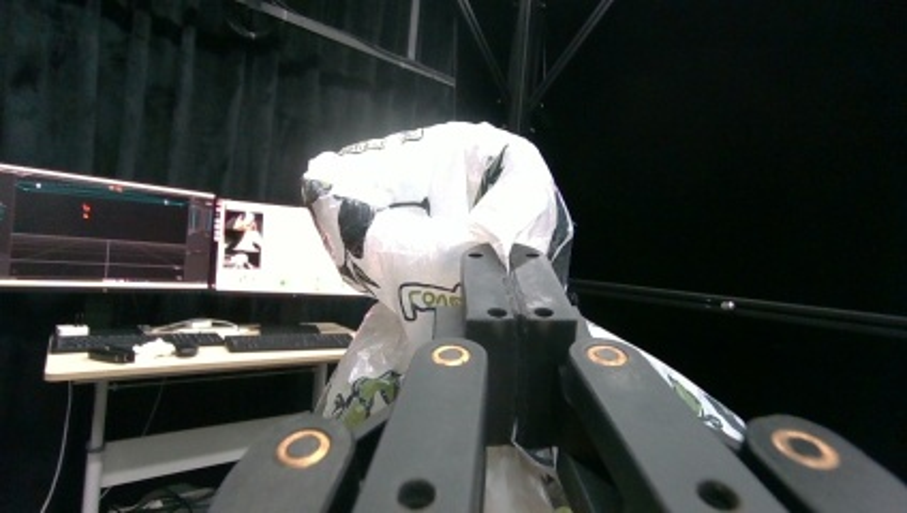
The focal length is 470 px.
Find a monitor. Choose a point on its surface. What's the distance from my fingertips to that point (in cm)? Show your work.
Where the fingertips would meet: pixel (493, 288), depth ~ 11.4 cm
Monitor: pixel (95, 231), depth ~ 141.9 cm
Ahead = object depth - fingertip depth = 141.9 - 11.4 = 130.5 cm
Right of the fingertips ~ -111.7 cm
Down from the fingertips ~ -8.8 cm
Distance = sqrt(ahead**2 + right**2 + down**2) = sqrt(130.5**2 + (-111.7)**2 + (-8.8)**2) = 172.0 cm
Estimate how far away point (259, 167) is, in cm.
194.2
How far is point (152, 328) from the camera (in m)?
1.61
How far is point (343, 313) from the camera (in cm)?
213.7
